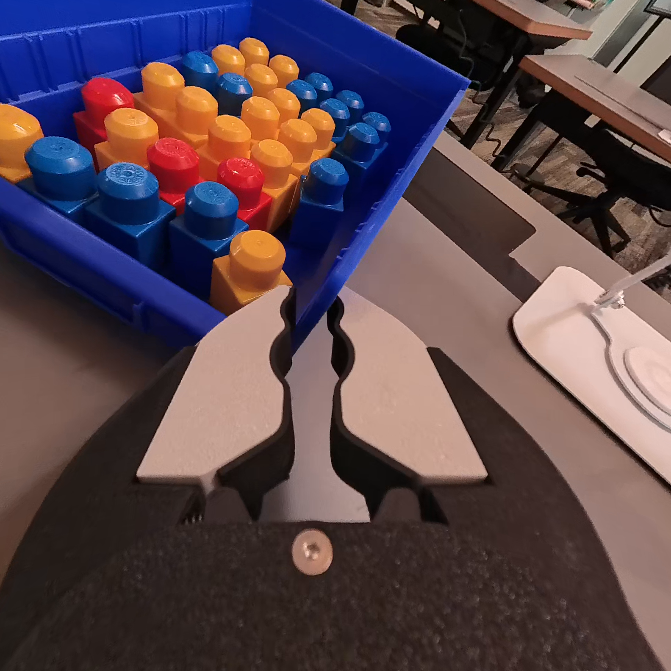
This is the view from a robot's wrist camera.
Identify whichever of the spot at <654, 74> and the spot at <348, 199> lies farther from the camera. the spot at <654, 74>
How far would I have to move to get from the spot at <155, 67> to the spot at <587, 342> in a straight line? 39.0 cm
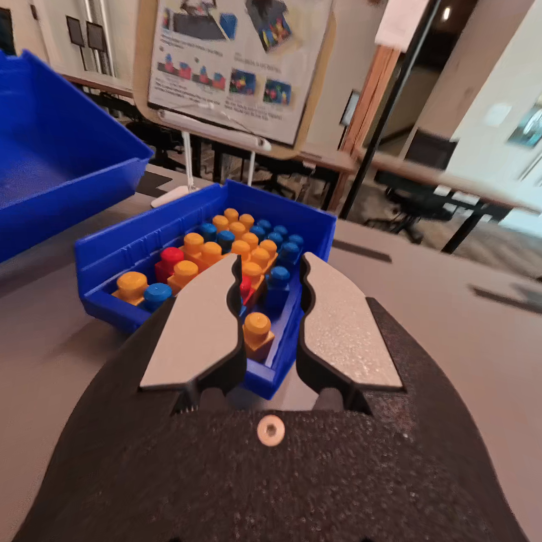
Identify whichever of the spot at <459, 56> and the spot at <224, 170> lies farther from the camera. the spot at <459, 56>
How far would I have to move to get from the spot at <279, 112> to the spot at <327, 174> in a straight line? 137.1 cm
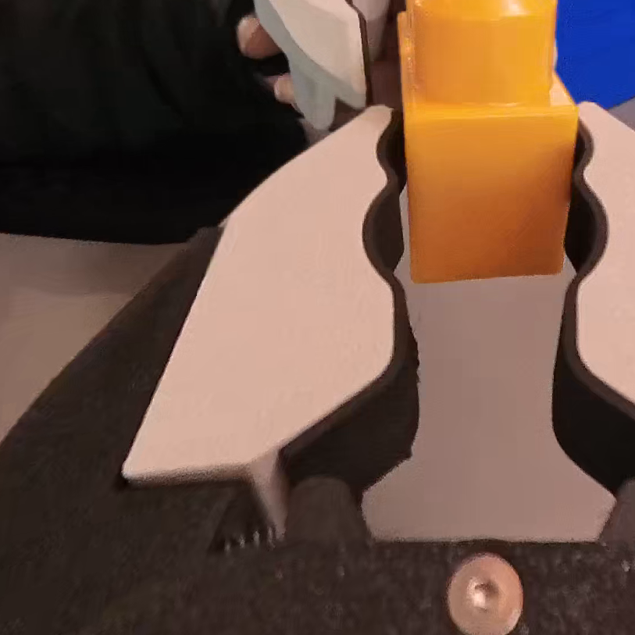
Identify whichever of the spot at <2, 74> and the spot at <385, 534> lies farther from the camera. the spot at <2, 74>
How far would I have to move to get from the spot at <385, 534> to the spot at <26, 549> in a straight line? 17.2 cm
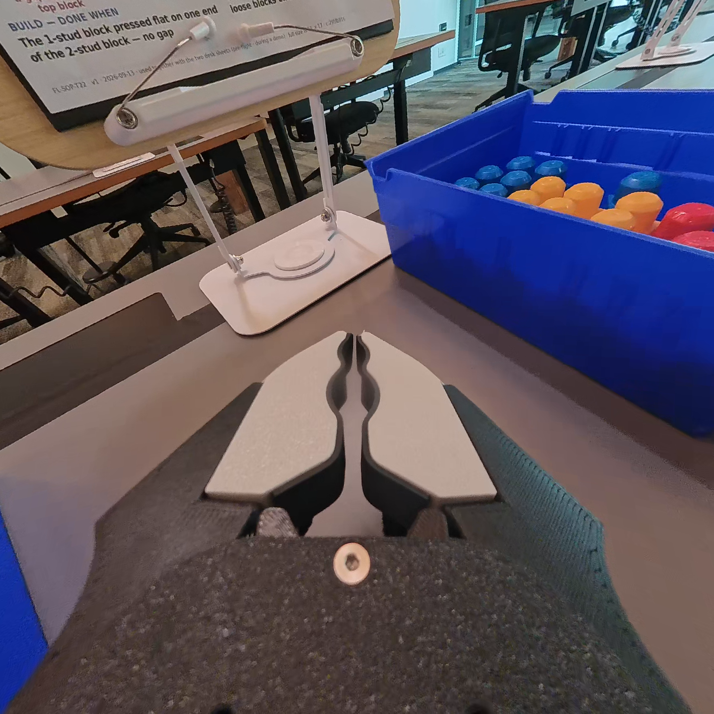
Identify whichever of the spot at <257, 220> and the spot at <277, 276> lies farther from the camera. the spot at <257, 220>
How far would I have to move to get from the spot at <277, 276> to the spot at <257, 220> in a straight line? 177.6 cm
